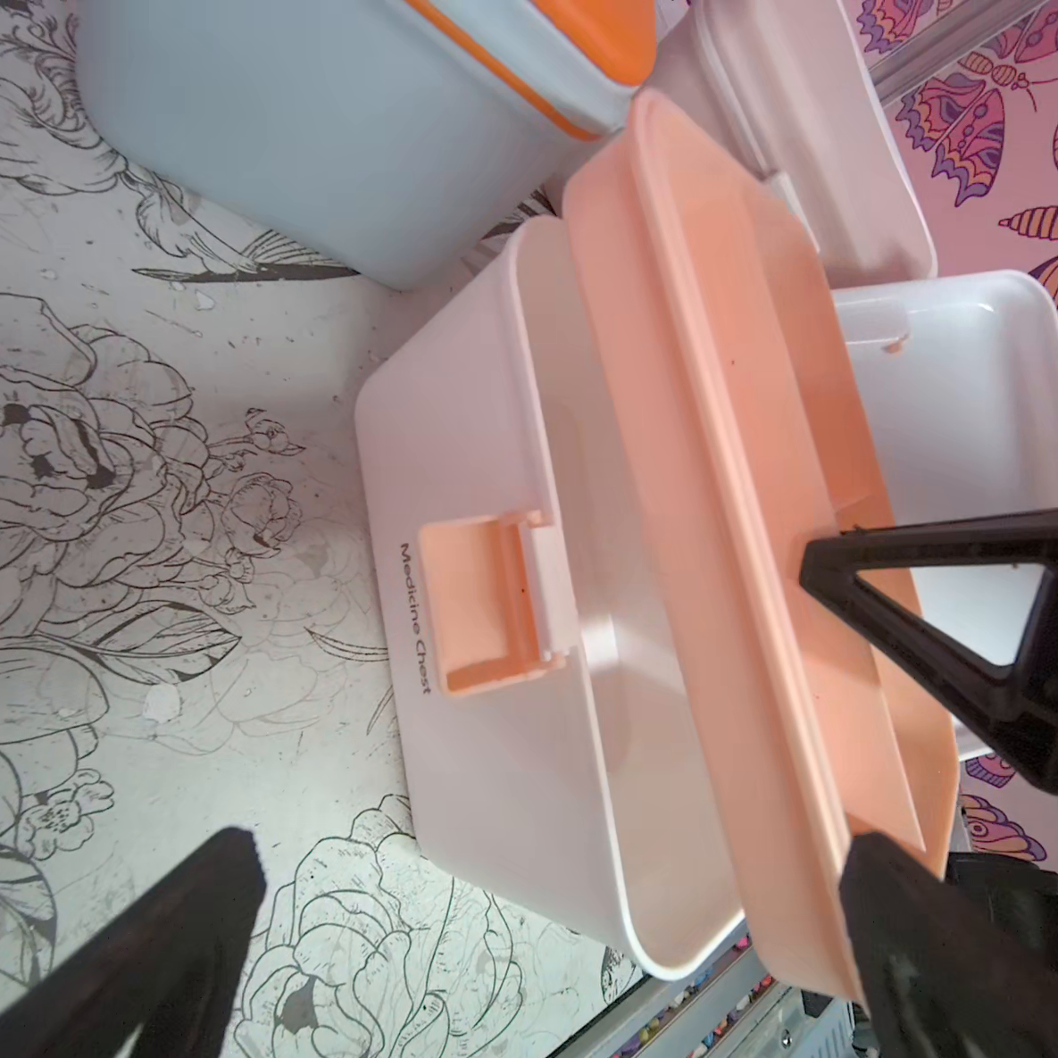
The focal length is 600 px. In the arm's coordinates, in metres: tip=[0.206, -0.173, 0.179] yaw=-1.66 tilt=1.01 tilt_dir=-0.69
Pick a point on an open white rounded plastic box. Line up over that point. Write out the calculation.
Open white rounded plastic box: pixel (498, 788)
Going straight down, the gripper lands at: (240, 786)
Gap right in the image: about 0.056 m
Gap up in the image: about 0.001 m
Image right, in the arm's axes = (cos(yaw), sin(yaw)) = (cos(-1.66), sin(-1.66)) = (-0.089, -0.996)
Image up, in the arm's axes = (-sin(yaw), cos(yaw)) = (0.996, -0.089)
Move = gap right * image right + gap up * image up = 0.056 * (-0.089, -0.996) + 0.001 * (0.996, -0.089) = (-0.004, -0.056) m
Target = tip + move = (0.206, -0.173) + (-0.004, -0.056) = (0.202, -0.229) m
Distance to move = sqrt((-0.004)^2 + (-0.056)^2) = 0.056 m
Lined up already (within 0.02 m)? 0.056 >= 0.02, so no
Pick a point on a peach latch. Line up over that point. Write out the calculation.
Peach latch: pixel (479, 603)
Going straight down, the gripper lands at: (240, 786)
Gap right in the image: about 0.025 m
Gap up in the image: about 0.050 m
Image right, in the arm's axes = (cos(yaw), sin(yaw)) = (cos(-1.66), sin(-1.66)) = (-0.089, -0.996)
Image up, in the arm's axes = (-sin(yaw), cos(yaw)) = (0.996, -0.089)
Move = gap right * image right + gap up * image up = 0.025 * (-0.089, -0.996) + 0.050 * (0.996, -0.089) = (0.048, -0.029) m
Target = tip + move = (0.206, -0.173) + (0.048, -0.029) = (0.254, -0.202) m
Distance to move = sqrt(0.048^2 + (-0.029)^2) = 0.056 m
Lined up already (within 0.02 m)? 0.056 >= 0.02, so no
